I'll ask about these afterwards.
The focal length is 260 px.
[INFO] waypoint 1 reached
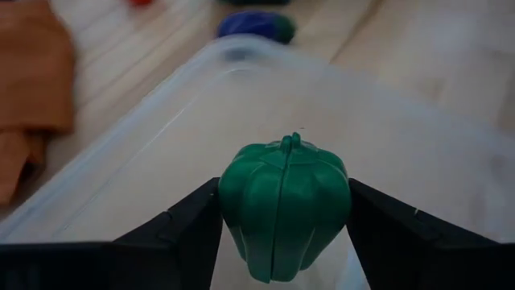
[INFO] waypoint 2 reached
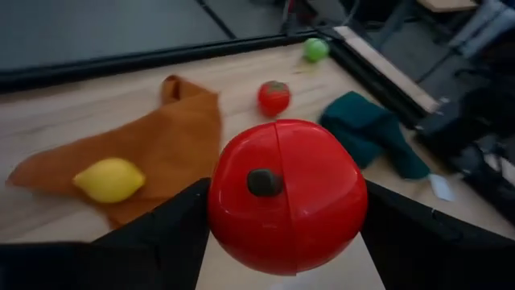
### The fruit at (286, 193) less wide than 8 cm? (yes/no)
yes

